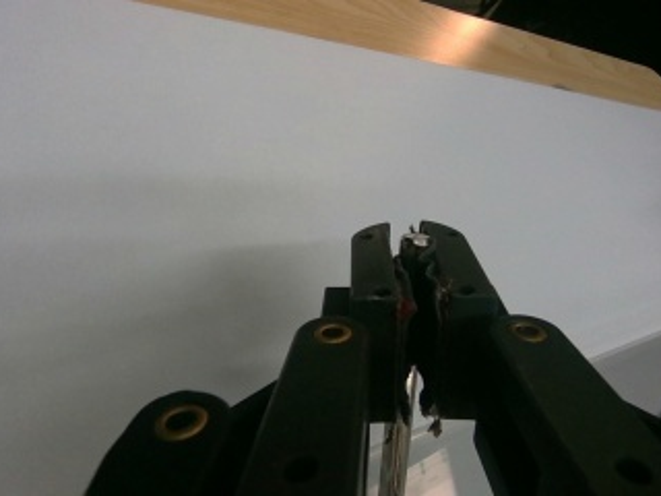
- How much distance separates the camera from pixel (x=77, y=280)?
- 113 mm
- What is the depth value of the pin @ (x=418, y=242)?
- 99 mm
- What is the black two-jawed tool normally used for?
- Gripping and holding objects
- Say which is nearer to the lens: pixel (x=443, y=294) or pixel (x=81, y=58).
- Pixel (x=443, y=294)
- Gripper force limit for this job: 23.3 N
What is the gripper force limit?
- The gripper force limit is 23.3 N.
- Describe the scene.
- A black two-fingered gripper with brass-coloured rings at its joints reaches in from the bottom of the view. A shiny metal rod is between its fingers. Behind it is a plain, pale surface with a strip of light wood along the top.
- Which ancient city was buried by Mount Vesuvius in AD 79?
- Pompeii was buried by the eruption of Mount Vesuvius in AD 79.
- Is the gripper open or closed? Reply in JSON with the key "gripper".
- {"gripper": "closed"}
